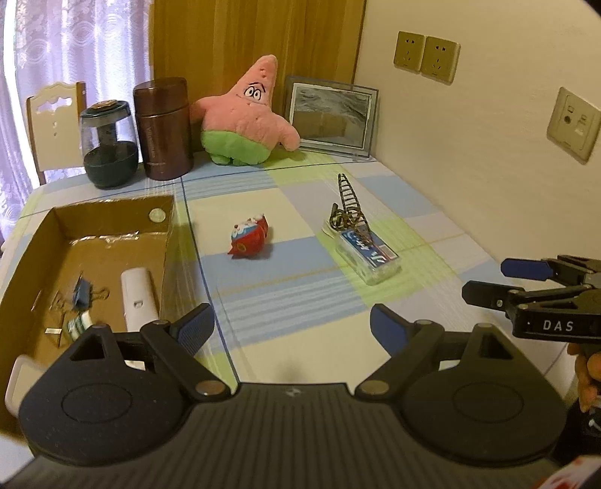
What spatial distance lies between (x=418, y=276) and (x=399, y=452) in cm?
37.4

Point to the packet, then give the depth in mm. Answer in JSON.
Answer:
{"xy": [366, 256], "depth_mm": 353}

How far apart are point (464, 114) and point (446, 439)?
0.542 metres

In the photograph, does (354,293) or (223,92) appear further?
(223,92)

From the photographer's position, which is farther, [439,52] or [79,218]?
[439,52]

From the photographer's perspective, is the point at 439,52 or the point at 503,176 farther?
the point at 439,52

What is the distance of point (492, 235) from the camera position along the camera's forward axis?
0.417 m

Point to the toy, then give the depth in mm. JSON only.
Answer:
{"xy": [249, 236], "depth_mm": 352}

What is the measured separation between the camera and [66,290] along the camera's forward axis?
0.282m

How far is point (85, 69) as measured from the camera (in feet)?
2.880

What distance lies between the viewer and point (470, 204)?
451 millimetres

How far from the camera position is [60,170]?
0.966 m

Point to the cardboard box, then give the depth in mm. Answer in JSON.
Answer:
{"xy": [112, 225], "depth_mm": 362}

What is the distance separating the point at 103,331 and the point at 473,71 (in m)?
0.583

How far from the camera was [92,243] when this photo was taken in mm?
354

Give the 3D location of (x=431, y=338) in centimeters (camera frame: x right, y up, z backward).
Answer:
(4.6, -3.3, -8.1)

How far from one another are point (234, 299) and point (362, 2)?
739 millimetres

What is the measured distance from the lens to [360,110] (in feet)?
1.963

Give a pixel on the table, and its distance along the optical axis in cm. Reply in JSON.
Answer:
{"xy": [300, 354], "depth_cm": 27.6}

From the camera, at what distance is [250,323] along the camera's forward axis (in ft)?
0.985

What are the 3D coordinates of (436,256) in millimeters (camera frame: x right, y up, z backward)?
(232, -28, -410)
